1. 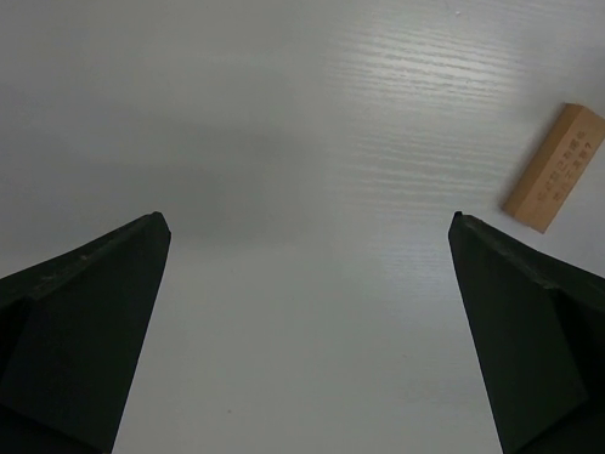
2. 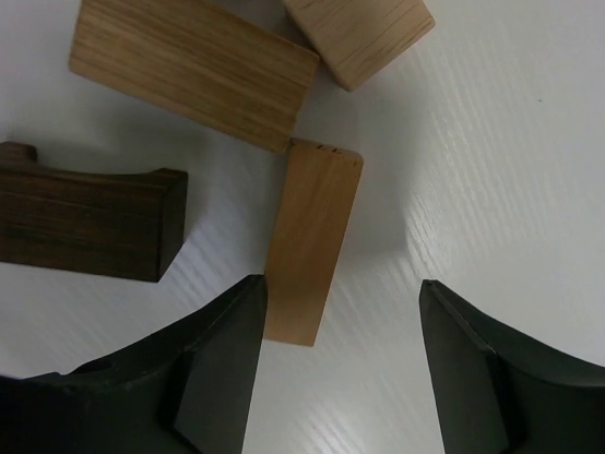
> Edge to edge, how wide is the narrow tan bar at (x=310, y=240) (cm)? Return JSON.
{"result_cm": 2.3}
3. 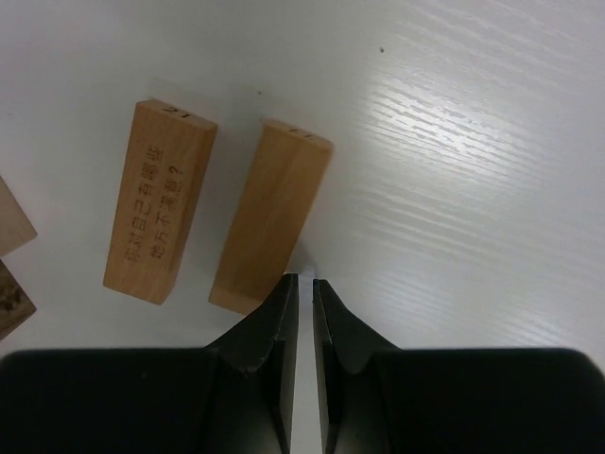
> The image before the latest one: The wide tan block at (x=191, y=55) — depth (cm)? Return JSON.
{"result_cm": 10.9}
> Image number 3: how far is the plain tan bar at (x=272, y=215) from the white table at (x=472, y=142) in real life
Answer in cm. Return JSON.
{"result_cm": 7.6}
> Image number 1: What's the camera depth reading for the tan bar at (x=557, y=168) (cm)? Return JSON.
{"result_cm": 27.3}
